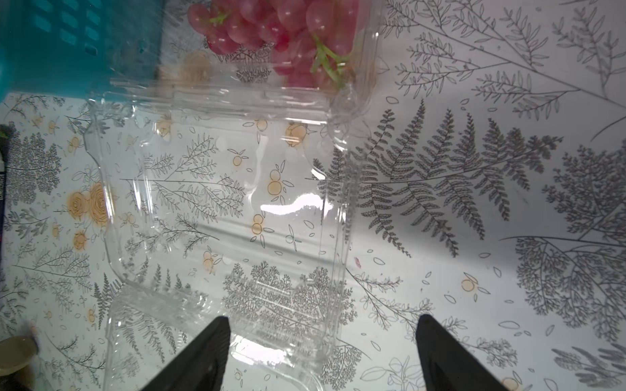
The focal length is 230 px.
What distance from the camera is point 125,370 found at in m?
0.25

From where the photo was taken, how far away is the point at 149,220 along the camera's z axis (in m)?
0.24

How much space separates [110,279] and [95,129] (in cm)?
15.8

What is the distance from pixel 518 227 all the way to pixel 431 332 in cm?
10.6

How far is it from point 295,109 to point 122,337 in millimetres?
293

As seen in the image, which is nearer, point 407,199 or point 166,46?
point 407,199

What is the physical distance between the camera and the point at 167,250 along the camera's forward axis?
0.23 m

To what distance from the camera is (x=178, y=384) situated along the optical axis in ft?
0.21

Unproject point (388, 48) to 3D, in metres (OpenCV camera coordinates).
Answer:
(0.055, -0.099, 0.165)

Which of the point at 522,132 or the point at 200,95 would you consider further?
the point at 200,95

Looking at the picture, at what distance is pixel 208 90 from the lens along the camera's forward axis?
215mm

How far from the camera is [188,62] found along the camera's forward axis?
0.729 ft

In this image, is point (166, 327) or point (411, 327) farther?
point (166, 327)

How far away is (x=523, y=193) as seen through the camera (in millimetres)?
139

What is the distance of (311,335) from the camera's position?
7.22 inches

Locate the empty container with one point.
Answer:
(200, 324)

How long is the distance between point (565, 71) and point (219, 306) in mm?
300

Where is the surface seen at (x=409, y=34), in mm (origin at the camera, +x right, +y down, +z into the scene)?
(69, -106, 160)
